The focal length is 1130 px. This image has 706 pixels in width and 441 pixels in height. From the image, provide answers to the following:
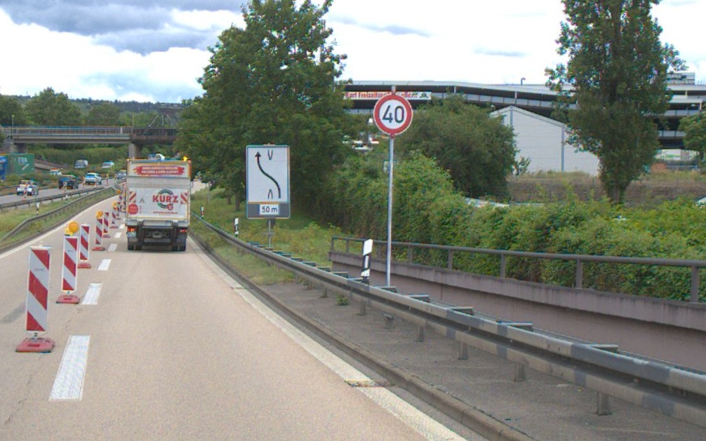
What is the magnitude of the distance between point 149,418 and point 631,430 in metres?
3.86

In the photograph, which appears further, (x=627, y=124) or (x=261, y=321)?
(x=627, y=124)

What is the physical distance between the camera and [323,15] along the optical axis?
6056 centimetres

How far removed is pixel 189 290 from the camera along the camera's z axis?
1044 inches

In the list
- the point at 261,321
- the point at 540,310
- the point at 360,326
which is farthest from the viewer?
the point at 261,321

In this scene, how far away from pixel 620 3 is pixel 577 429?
57821 mm

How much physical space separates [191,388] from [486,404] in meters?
3.11

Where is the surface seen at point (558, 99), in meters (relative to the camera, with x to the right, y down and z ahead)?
(11.87, -6.66, 67.23)

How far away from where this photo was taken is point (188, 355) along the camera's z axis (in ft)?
46.8

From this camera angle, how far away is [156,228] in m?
43.6

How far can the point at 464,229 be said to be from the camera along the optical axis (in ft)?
108

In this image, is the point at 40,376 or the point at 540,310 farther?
the point at 540,310

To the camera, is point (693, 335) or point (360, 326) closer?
point (693, 335)

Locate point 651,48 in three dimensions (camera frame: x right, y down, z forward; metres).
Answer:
(16.38, -9.01, 64.52)

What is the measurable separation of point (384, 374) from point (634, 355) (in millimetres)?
4237

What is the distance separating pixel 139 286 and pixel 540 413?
19.2m

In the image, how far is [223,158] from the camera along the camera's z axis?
199 feet

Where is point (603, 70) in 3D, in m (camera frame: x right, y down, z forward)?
(13.89, -7.98, 65.11)

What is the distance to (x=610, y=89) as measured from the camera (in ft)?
216

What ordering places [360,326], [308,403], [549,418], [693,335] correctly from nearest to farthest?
1. [549,418]
2. [693,335]
3. [308,403]
4. [360,326]

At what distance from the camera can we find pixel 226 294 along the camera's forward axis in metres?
25.5

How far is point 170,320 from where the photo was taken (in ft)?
63.0

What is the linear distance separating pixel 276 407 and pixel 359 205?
41.9m
